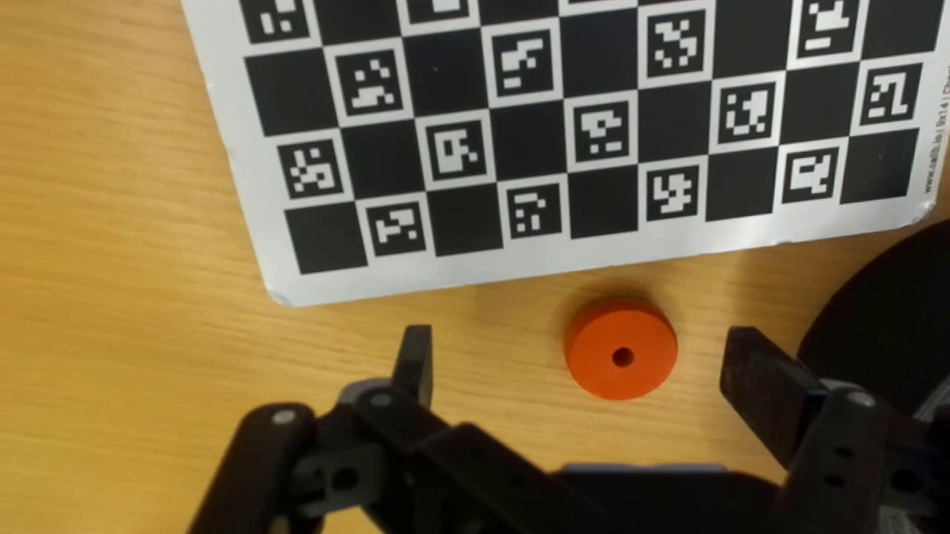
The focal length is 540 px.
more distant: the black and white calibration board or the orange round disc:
orange round disc
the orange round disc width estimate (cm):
4
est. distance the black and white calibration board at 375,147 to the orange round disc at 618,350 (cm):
10
